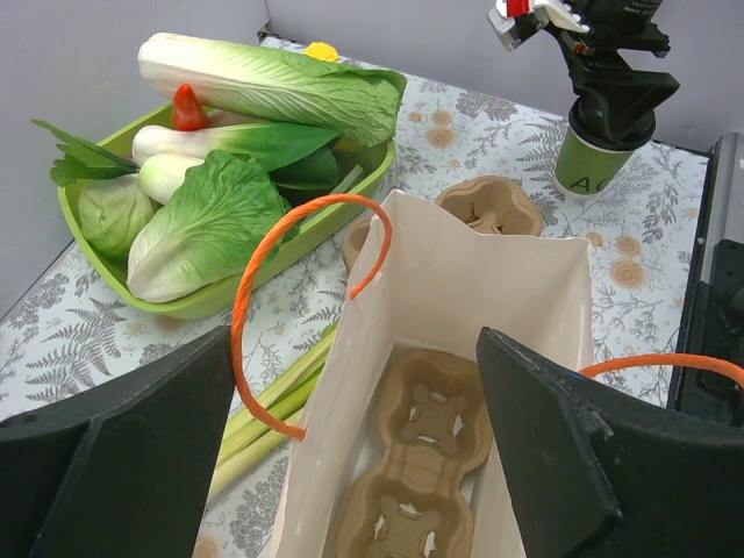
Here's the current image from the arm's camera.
For the fingertips to be even with the brown pulp cup carrier located at (407, 505), the arm must advance 26 millimeters.
From the hand's current position, the brown pulp cup carrier located at (407, 505) is to the right.
To center on the paper bag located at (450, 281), the arm must translate right.
